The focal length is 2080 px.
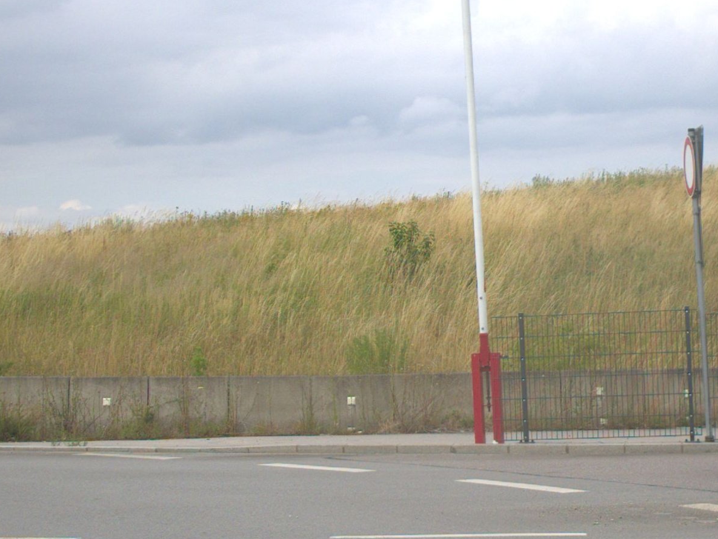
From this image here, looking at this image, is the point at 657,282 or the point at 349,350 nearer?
the point at 349,350

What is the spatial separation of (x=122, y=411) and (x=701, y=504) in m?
11.8

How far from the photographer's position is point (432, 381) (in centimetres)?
2500

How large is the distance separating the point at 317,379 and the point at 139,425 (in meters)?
3.53

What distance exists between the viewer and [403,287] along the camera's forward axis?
30.5 metres

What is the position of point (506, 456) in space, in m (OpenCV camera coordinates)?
(1.43, 1.80, 20.13)

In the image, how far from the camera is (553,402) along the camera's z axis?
25.0m

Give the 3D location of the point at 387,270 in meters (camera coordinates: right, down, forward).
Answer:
(0.46, 0.02, 33.66)

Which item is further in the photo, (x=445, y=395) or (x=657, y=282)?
(x=657, y=282)

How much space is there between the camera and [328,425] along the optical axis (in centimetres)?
2500

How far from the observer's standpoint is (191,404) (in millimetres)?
25432

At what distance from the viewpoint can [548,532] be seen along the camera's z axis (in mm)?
13415

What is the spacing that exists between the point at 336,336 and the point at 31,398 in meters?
5.37

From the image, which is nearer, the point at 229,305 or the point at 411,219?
the point at 229,305

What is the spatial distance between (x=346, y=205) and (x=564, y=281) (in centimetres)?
798

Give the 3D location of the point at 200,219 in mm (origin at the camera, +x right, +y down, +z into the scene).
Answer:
(-2880, -893, 37746)

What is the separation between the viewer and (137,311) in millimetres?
31371

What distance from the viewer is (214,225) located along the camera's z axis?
125ft

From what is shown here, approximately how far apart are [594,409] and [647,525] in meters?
11.1

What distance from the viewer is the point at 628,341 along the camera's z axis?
2950 centimetres

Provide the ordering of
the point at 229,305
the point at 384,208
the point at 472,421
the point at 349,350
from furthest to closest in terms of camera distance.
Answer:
the point at 384,208 → the point at 229,305 → the point at 349,350 → the point at 472,421

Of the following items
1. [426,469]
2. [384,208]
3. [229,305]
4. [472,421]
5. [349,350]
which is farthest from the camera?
[384,208]

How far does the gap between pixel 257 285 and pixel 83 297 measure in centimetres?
293
